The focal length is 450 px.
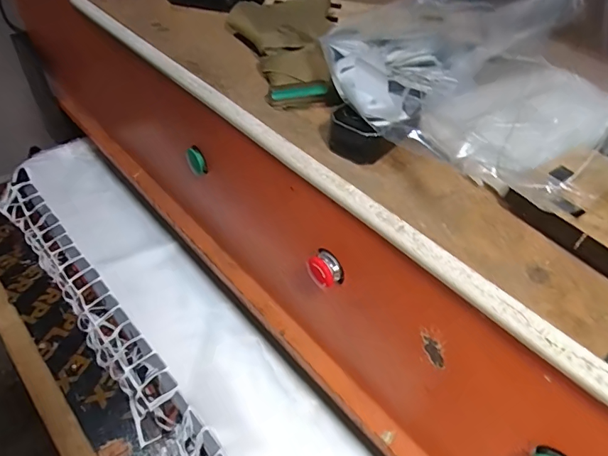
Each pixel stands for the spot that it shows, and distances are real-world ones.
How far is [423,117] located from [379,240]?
139mm

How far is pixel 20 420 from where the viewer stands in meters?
1.555

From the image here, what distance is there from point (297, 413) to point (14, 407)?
1.422 m

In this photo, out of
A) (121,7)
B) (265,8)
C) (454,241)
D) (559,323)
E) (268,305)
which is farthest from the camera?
(121,7)

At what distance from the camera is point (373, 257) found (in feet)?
1.422

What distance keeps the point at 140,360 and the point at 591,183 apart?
0.615m

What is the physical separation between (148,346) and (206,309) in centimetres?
10.5

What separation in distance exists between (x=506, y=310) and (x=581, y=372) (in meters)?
0.058

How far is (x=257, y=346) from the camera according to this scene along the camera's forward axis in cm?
67.2

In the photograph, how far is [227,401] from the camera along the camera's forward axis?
63.6 centimetres

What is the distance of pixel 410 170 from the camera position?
1.438ft

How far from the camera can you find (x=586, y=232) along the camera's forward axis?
0.354m

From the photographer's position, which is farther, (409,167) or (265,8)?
(265,8)

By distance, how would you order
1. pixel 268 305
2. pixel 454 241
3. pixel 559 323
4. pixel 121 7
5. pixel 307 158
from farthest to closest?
1. pixel 121 7
2. pixel 268 305
3. pixel 307 158
4. pixel 454 241
5. pixel 559 323

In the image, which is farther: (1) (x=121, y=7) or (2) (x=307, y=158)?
(1) (x=121, y=7)

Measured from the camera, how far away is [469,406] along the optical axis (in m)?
0.414

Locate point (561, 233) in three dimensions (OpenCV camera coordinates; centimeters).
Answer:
(21.4, 0.4, 37.1)

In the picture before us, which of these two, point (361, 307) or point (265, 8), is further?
point (265, 8)

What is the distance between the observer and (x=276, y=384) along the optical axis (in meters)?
0.647

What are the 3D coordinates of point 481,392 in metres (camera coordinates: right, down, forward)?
(0.160, 0.148, 0.402)

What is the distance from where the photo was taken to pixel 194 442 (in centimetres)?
60.1

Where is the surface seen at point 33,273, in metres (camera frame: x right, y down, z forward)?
(-0.482, 0.080, 0.793)

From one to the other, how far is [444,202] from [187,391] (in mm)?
455
